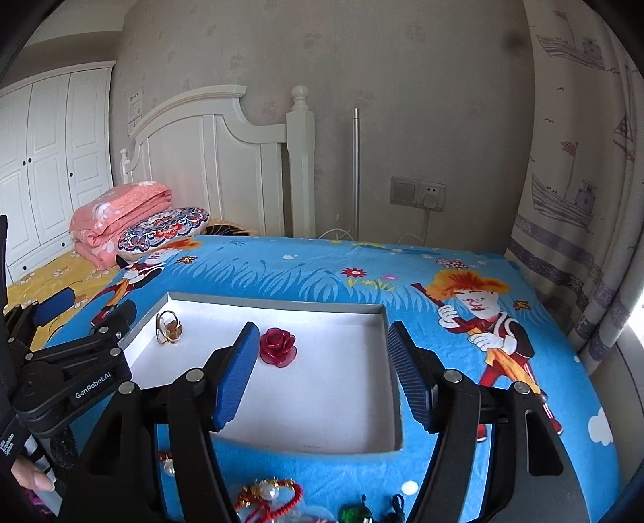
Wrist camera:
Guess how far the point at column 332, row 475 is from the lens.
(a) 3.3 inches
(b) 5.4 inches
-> b
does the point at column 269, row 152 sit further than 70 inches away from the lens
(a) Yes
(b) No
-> b
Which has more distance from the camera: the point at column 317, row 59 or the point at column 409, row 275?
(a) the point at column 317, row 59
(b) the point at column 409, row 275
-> a
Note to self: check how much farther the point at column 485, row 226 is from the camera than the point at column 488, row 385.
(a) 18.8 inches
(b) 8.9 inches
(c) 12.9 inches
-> a
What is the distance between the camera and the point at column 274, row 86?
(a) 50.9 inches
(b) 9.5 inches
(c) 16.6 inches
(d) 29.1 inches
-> d
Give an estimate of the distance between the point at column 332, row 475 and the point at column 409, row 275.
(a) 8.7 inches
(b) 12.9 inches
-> b
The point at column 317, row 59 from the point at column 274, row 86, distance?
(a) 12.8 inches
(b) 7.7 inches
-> b
